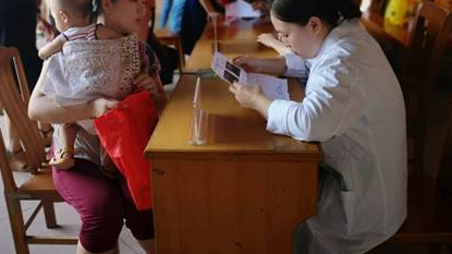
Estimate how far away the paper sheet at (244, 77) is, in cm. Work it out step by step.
Edges: (211, 62), (289, 94)
Real span ≈ 27.3 cm
Span in pixels = √((289 - 211)² + (94 - 62)²) = 84 px
Focal length ≈ 480 px
Depth = focal length × real span / span in pixels = 480 × 27.3 / 84 = 156.0 cm
